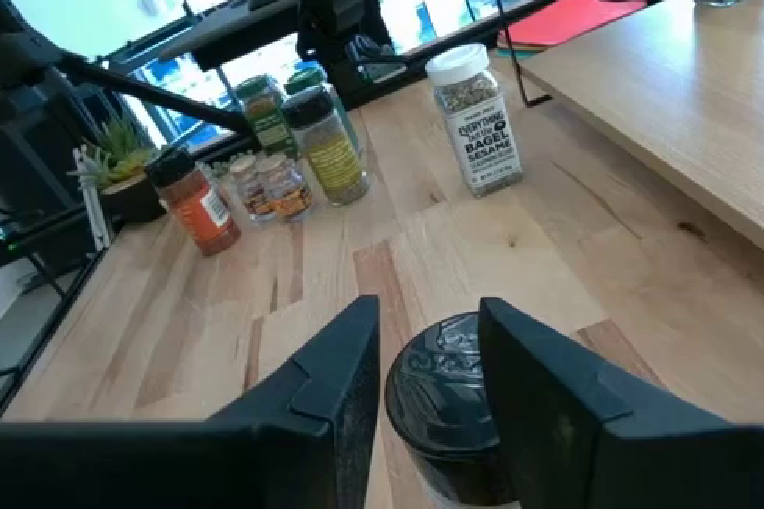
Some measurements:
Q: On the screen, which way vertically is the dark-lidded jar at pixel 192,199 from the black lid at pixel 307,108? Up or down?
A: down
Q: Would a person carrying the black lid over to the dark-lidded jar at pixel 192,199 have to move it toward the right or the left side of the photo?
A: left
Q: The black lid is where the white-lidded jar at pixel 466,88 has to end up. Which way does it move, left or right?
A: left
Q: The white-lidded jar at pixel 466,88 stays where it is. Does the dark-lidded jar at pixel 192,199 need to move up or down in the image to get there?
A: up
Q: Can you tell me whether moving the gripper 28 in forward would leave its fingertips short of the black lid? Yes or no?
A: no
